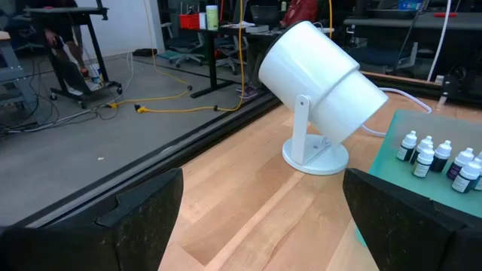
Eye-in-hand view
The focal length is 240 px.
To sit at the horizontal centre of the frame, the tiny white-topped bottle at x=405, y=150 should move left.
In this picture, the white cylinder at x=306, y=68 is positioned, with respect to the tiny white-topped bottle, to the left.
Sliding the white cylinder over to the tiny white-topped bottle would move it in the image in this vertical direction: down.
